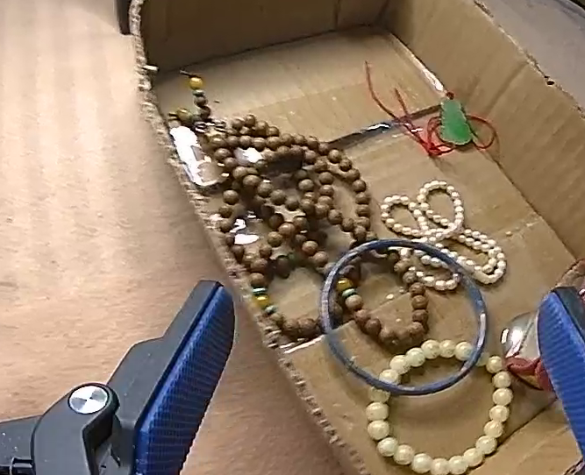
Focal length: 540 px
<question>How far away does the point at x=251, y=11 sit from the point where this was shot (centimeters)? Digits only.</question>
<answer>27</answer>
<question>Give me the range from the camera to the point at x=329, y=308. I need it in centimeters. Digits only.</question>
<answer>22</answer>
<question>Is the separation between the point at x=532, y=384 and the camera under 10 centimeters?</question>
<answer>Nope.</answer>
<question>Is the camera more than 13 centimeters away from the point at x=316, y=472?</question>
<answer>Yep.</answer>
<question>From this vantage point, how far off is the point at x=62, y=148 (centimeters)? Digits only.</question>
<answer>25</answer>
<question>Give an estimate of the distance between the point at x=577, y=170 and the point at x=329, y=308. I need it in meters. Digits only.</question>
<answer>0.14</answer>
